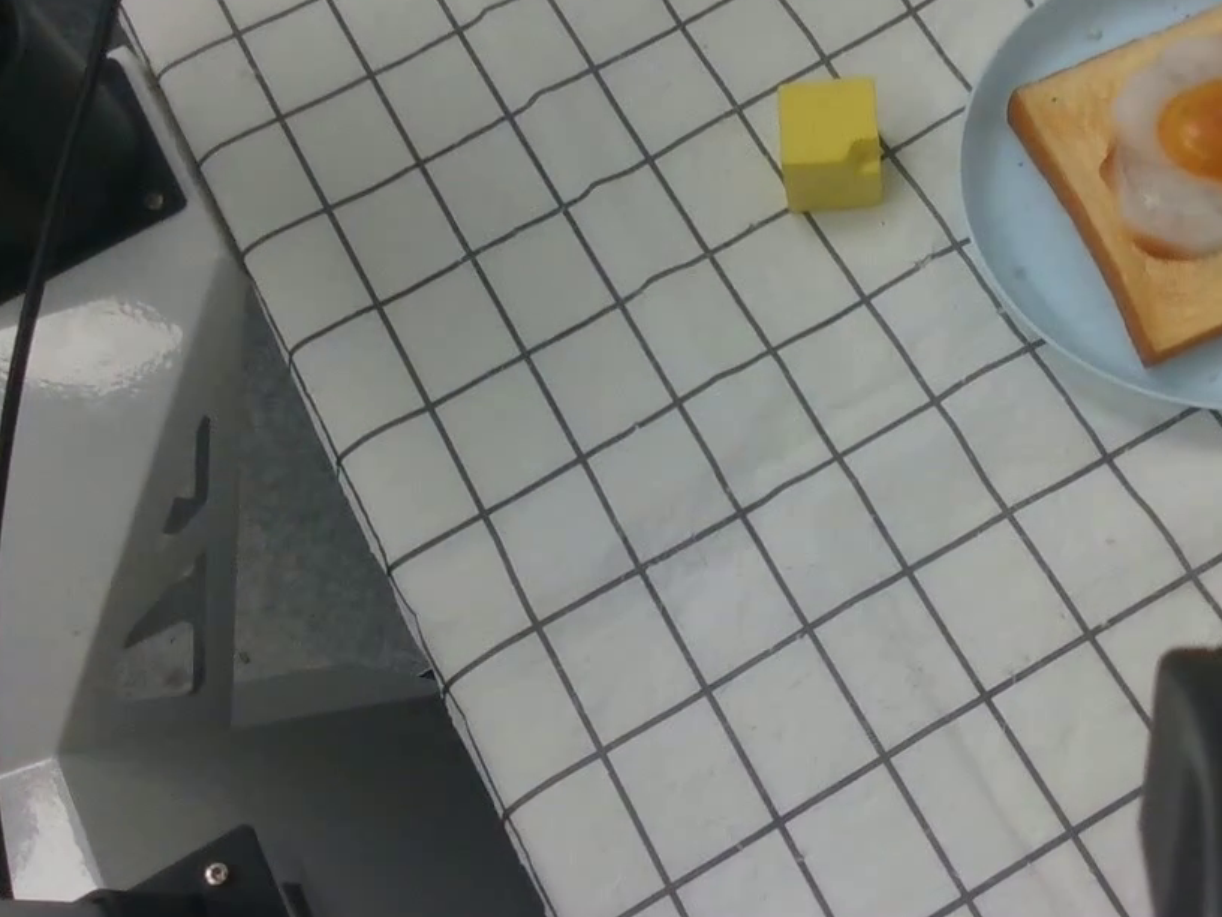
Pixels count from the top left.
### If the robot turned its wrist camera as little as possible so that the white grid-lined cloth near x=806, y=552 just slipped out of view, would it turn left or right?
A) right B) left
B

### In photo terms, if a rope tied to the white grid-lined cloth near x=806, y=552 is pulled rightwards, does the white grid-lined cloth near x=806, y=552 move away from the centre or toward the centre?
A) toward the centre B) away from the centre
B

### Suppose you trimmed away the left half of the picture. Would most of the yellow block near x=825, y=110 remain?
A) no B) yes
B

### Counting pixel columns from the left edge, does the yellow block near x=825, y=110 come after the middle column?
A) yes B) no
A

